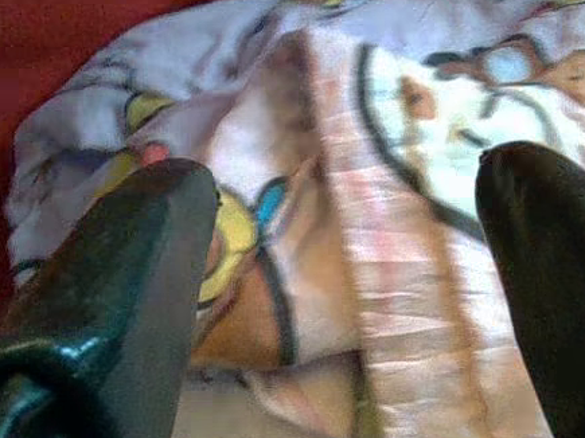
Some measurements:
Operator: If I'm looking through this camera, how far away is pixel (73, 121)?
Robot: 39.1 centimetres
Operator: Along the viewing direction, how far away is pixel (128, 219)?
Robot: 7.2 centimetres
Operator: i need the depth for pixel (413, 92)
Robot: 30.1 centimetres
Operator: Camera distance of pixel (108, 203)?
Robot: 7.6 centimetres
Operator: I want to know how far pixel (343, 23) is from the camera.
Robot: 41.2 centimetres
